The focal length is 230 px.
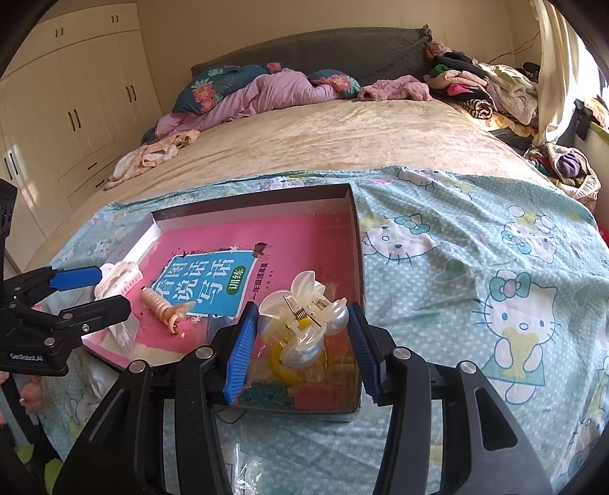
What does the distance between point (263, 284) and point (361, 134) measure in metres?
0.497

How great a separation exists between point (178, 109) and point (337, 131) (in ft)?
3.534

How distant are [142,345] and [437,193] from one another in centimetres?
37.7

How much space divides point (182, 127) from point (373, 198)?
4.474 ft

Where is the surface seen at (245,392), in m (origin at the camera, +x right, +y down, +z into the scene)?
(-0.038, 0.094, 0.130)

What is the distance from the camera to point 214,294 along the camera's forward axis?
0.201 meters

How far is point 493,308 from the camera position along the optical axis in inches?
5.14

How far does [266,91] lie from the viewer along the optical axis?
3.683 feet

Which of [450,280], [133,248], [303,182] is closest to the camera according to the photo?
[450,280]

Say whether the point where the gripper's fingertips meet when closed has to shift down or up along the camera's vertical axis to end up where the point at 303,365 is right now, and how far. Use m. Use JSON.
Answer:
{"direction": "down", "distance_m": 0.019}

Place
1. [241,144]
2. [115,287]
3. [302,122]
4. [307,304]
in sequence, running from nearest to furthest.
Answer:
[307,304], [115,287], [241,144], [302,122]

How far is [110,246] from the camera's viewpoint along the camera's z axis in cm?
32.3

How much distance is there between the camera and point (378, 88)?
1014 mm

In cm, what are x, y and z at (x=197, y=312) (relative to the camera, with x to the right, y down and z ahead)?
(-9.4, 5.6, 18.9)

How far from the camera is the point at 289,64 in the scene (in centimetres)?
143.2

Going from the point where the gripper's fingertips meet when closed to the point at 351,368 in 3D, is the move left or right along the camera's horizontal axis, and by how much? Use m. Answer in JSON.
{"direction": "right", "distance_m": 0.030}

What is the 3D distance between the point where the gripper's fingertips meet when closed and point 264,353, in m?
0.050

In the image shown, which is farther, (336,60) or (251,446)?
(336,60)

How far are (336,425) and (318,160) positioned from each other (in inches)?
16.34

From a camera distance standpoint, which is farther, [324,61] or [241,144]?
[324,61]

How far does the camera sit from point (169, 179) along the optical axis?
0.535 m

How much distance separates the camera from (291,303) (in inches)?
4.14

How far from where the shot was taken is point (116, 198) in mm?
607

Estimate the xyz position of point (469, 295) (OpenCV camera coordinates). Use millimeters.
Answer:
(126, 34, 141)

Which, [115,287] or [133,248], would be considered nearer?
[115,287]

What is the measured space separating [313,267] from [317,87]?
135.6 centimetres

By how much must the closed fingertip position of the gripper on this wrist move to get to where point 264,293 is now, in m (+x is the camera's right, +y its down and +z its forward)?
(-0.033, 0.000, 0.065)
